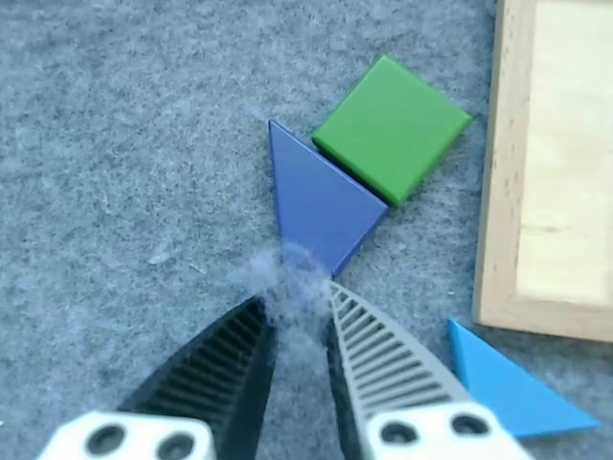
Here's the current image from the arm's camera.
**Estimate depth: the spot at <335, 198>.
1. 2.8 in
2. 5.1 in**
2

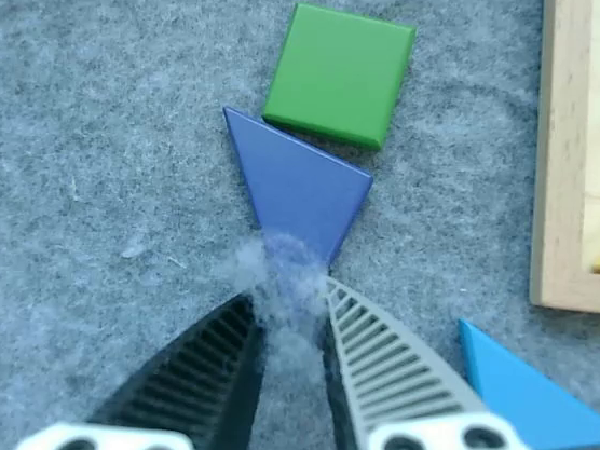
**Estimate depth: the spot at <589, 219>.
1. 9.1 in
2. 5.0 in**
2

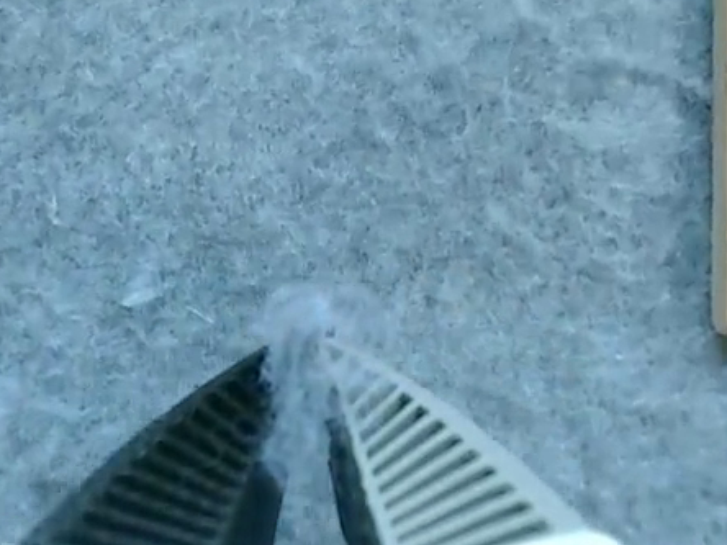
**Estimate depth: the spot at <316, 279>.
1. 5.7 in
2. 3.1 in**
1

